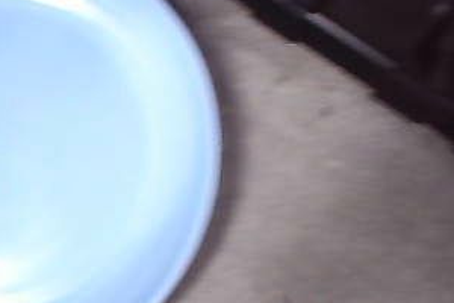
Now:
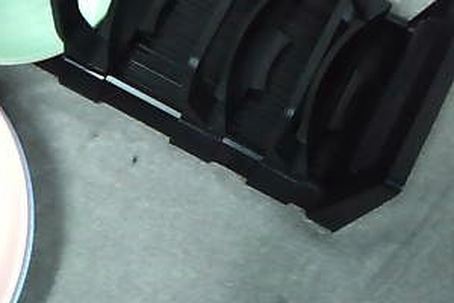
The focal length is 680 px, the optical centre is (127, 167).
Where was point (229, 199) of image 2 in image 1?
[434, 167]
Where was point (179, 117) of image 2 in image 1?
[393, 68]
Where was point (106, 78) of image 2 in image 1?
[312, 14]
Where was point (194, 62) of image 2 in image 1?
[442, 9]
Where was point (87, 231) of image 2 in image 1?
[264, 185]
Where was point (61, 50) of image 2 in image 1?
out of view
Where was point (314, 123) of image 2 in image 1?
out of view
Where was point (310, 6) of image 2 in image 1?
out of view
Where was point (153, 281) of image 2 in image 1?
[334, 250]
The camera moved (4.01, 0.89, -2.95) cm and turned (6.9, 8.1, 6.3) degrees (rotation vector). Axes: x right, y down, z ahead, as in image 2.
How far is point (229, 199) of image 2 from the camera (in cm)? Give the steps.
Same point in image 1: (434, 167)
Lens distortion: small
Without the rotation = (434, 167) rotated by (-6.9, -8.1, -6.3) degrees = (328, 220)
Shift in x = 328 − 229 = 99 px
Pixels from centre = 328 − 127 = 201 px
Depth = (focal length × move right − pixels from centre × move ahead) / shift = (680 × 4.01 − 201 × (-2.95)) / 99 = (2726.8 − (-592.95)) / 99 = 3319.75 / 99 = 33.5 cm
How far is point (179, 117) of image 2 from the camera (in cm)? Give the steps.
Same point in image 1: (393, 68)
Lens distortion: small
Without the rotation = (393, 68) rotated by (-6.9, -8.1, -6.3) degrees = (278, 131)
Shift in x = 278 − 179 = 99 px
Pixels from centre = 278 − 127 = 151 px
Depth = (focal length × move right − pixels from centre × move ahead) / shift = (680 × 4.01 − 151 × (-2.95)) / 99 = (2726.8 − (-445.45)) / 99 = 3172.25 / 99 = 32.0 cm
